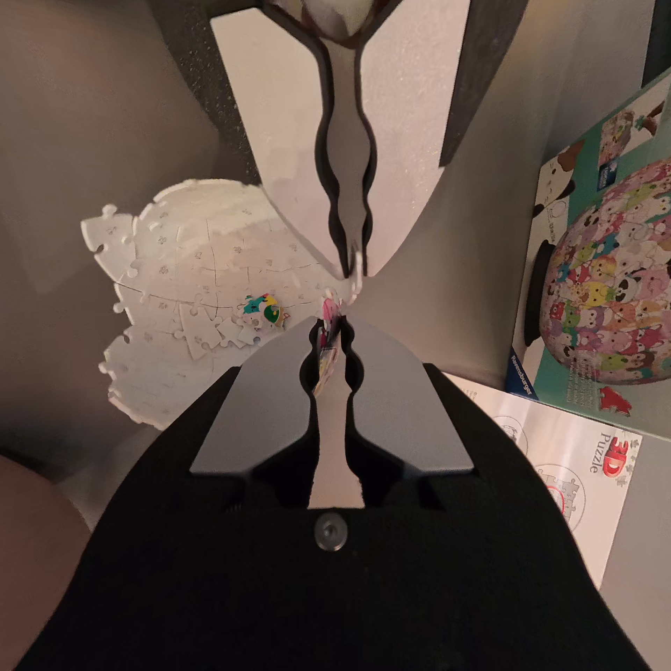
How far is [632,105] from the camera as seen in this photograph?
0.166m

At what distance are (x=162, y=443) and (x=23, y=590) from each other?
0.686ft

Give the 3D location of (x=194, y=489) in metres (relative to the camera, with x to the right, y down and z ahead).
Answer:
(-0.030, 0.033, 0.061)

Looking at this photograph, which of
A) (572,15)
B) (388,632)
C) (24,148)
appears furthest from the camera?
(572,15)

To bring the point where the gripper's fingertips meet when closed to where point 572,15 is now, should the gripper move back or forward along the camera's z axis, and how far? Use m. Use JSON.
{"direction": "forward", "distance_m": 0.094}

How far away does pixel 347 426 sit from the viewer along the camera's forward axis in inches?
2.96

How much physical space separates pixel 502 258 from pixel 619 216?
0.077 metres

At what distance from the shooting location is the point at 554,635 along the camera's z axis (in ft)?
0.129

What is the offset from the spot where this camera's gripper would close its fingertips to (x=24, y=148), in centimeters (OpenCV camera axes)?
(-23.8, -13.7, 7.2)

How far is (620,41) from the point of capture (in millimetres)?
241

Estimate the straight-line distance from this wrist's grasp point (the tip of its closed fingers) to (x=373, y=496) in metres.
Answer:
0.158

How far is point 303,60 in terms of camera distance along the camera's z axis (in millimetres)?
76

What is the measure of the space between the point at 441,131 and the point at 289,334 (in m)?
0.085

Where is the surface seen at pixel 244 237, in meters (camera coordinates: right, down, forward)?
(-0.056, -0.061, 0.175)

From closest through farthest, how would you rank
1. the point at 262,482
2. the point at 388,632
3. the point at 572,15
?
the point at 388,632 < the point at 262,482 < the point at 572,15

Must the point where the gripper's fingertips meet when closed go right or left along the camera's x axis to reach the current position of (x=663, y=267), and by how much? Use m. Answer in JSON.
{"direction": "right", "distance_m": 0.160}

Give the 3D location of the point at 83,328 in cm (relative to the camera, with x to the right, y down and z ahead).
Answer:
(-19.5, -0.5, 21.9)

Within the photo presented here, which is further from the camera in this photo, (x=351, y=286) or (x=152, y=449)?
(x=351, y=286)

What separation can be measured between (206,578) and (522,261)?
28.1 cm

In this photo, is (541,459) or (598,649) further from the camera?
(541,459)

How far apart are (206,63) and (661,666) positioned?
1.648 feet

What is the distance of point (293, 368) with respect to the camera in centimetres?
9.5

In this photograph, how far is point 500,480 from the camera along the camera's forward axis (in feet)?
0.203

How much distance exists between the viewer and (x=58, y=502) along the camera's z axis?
0.660 feet

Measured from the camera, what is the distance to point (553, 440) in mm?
231

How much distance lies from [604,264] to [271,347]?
199 millimetres

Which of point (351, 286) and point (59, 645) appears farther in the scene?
point (351, 286)
